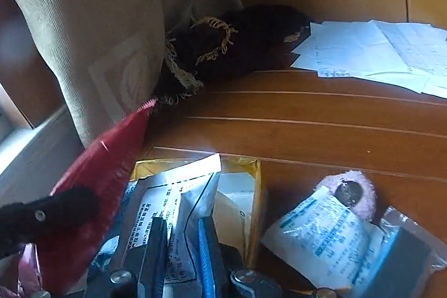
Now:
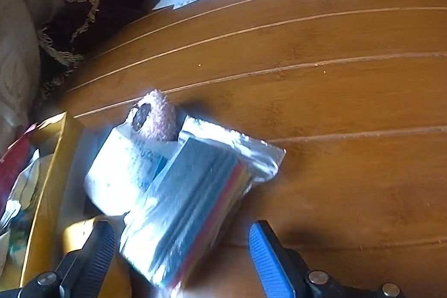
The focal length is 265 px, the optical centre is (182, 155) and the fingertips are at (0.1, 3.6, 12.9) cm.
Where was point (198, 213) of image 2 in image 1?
[412, 295]
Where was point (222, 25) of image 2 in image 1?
[376, 115]
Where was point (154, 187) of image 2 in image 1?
[371, 266]
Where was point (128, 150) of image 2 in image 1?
[354, 226]
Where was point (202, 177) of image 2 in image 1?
[416, 265]
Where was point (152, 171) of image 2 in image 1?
[364, 249]
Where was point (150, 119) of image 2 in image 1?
[364, 200]
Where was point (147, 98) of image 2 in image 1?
[352, 176]
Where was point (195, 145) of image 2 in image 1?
[407, 235]
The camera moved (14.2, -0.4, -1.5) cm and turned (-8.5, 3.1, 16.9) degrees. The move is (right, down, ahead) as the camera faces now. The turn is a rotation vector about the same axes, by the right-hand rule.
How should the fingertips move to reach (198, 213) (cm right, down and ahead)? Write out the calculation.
Same point in image 1: (412, 295)
Lens distortion: too large to triangulate
Depth by eye ≈ 13.2 cm
Right of the camera = (x - centre x) * depth / focal length = (198 - 182) * 13.2 / 265 = 0.8 cm
Down from the camera = (y - centre y) * depth / focal length = (213 - 155) * 13.2 / 265 = 2.9 cm
Offset = (right, down, depth) - fingertips = (0.8, 2.9, 13.2) - (0.1, 3.6, 12.9) = (0.7, -0.7, 0.3) cm
Between the fingers? yes
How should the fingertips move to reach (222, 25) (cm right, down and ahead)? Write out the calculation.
Same point in image 1: (376, 115)
Lens distortion: too large to triangulate
Depth by eye ≈ 25.2 cm
Right of the camera ≈ 4.2 cm
Down from the camera ≈ -13.7 cm
Offset = (right, down, depth) - fingertips = (4.2, -13.7, 25.2) - (0.1, 3.6, 12.9) = (4.1, -17.3, 12.3) cm
Between the fingers? no
